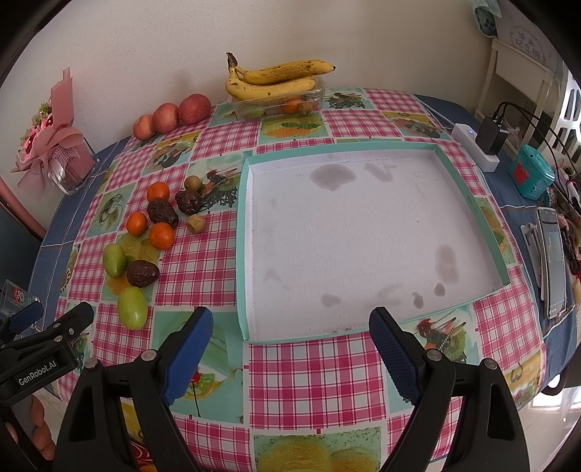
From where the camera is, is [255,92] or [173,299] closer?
[173,299]

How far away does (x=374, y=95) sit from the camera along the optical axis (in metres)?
0.406

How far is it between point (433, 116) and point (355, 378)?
0.530 m

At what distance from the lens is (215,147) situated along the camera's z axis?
348 millimetres

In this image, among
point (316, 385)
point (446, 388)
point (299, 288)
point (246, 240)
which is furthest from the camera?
point (246, 240)

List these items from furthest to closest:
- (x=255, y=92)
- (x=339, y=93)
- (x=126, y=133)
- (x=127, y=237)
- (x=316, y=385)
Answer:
(x=126, y=133)
(x=339, y=93)
(x=255, y=92)
(x=127, y=237)
(x=316, y=385)

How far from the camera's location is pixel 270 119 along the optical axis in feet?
1.248

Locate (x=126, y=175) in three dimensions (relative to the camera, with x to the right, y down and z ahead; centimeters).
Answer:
(-35.5, -16.1, 36.9)

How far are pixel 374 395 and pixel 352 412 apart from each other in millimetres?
25

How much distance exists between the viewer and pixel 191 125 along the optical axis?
0.431 meters

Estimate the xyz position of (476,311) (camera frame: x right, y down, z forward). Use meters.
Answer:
(0.209, 0.069, 0.177)

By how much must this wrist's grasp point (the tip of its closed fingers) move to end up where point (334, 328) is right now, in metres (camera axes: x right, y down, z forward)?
(0.040, 0.037, 0.067)

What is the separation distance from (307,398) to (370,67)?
639 mm

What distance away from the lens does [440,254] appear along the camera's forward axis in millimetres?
213

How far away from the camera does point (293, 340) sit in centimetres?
18.5

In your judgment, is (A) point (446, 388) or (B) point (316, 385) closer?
(A) point (446, 388)

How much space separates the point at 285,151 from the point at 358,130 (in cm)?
14.7

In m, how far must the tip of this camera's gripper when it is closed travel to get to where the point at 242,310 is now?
0.077

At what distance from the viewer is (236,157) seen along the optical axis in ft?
1.075

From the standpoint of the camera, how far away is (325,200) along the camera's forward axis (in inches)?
10.41

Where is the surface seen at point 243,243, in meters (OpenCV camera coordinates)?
(-0.046, -0.006, 0.224)

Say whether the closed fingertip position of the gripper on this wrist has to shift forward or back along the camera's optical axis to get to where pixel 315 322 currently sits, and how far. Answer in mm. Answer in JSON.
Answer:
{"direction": "forward", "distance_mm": 71}

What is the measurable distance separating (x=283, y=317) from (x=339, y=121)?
34.2 centimetres

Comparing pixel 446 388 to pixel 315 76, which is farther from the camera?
pixel 315 76

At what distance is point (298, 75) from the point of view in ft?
1.101

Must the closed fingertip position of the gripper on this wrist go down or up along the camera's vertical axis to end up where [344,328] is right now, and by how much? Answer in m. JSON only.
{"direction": "down", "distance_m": 0.037}

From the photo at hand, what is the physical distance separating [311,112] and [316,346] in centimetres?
40.4
